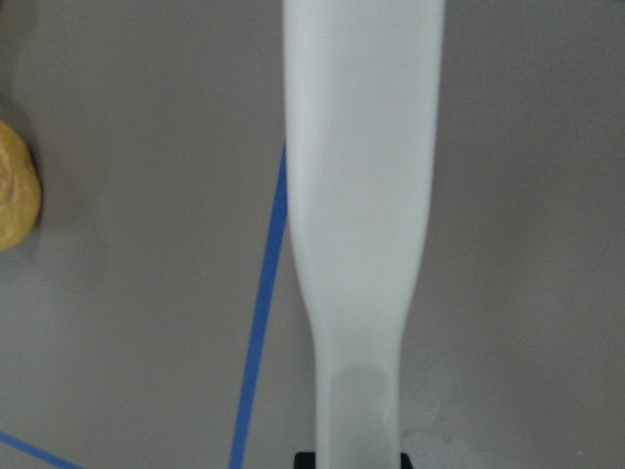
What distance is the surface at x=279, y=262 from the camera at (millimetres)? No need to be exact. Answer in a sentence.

It's roughly 281 mm from the lens.

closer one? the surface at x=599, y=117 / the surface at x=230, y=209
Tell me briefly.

The surface at x=599, y=117.

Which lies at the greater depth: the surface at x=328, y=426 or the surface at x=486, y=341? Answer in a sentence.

It's the surface at x=486, y=341.

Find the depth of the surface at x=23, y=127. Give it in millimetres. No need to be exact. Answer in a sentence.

It's roughly 314 mm from the lens.

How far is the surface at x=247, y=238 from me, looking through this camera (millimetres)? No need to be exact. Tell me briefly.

Depth: 283 mm.

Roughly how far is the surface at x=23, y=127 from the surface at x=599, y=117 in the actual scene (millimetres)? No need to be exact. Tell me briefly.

Around 354 mm, point to point.

